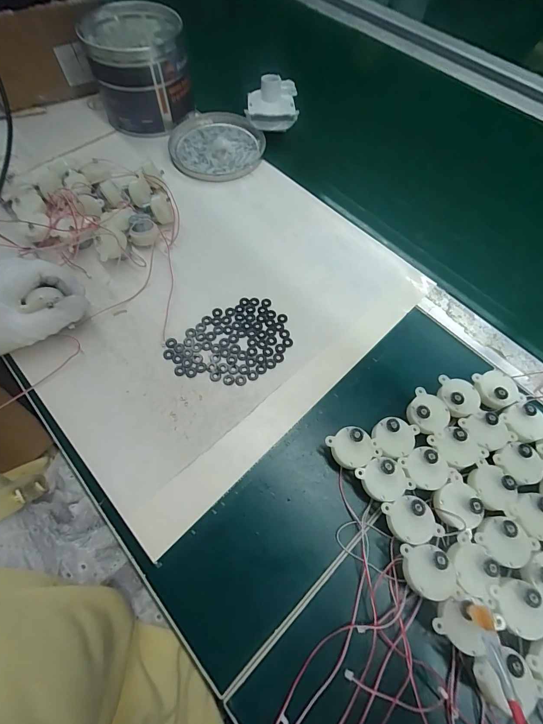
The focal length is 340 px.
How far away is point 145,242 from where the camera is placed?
1.227ft

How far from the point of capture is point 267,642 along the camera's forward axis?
9.79 inches

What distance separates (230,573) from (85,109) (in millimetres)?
627

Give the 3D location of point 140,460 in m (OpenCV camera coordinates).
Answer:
(-0.111, 0.082, 0.292)

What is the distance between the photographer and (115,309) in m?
0.346

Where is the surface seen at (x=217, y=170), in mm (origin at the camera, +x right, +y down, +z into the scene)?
(-72, -258, 439)

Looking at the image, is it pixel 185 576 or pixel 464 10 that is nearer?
pixel 185 576

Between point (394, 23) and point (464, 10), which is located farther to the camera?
point (464, 10)

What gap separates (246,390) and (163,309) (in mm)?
125

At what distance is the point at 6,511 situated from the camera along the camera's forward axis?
0.258m

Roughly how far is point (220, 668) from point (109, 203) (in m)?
0.443

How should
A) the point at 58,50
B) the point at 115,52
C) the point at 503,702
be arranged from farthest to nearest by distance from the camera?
1. the point at 58,50
2. the point at 115,52
3. the point at 503,702

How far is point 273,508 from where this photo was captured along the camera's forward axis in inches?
11.14

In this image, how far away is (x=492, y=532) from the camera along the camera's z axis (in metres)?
0.257

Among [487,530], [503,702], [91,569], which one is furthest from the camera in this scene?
[91,569]

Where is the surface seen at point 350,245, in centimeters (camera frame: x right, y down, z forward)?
(9.4, -14.1, 39.7)

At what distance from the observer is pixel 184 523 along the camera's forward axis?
0.904 ft

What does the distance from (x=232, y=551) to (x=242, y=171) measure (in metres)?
0.432

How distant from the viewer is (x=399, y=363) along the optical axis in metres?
0.337

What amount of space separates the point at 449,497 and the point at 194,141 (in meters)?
0.513

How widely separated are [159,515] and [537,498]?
291 mm

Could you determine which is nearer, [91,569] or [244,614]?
[244,614]

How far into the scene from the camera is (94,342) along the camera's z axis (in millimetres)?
330
